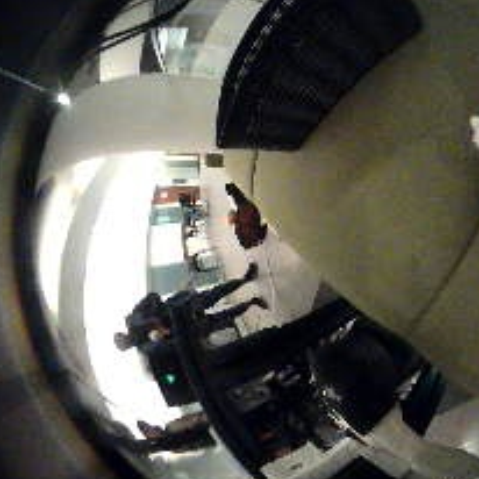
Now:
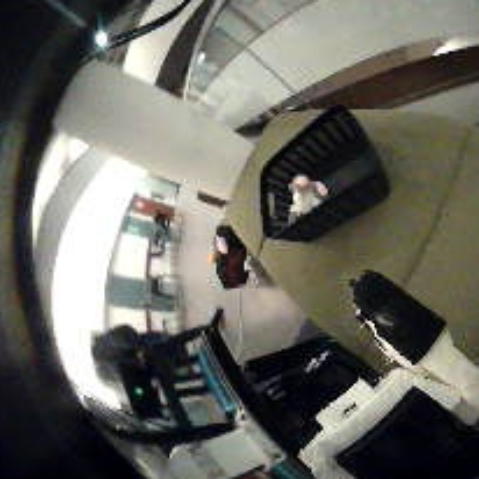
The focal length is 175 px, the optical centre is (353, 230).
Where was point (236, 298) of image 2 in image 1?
[263, 257]
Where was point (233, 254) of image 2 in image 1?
[246, 211]
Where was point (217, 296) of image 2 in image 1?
[246, 258]
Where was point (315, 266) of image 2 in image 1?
[308, 185]
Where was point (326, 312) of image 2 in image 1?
[335, 264]
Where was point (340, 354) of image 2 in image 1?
[370, 322]
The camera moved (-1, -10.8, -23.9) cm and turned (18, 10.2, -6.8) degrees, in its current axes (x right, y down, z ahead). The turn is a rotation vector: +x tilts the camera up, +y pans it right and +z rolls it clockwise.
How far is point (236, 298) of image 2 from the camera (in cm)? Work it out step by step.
In image 1: (263, 257)
Lens distortion: too large to triangulate
Depth by eye ≈ 151.7 cm
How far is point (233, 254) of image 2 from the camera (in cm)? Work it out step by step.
In image 1: (246, 211)
Lens distortion: too large to triangulate
Depth by eye ≈ 108.1 cm
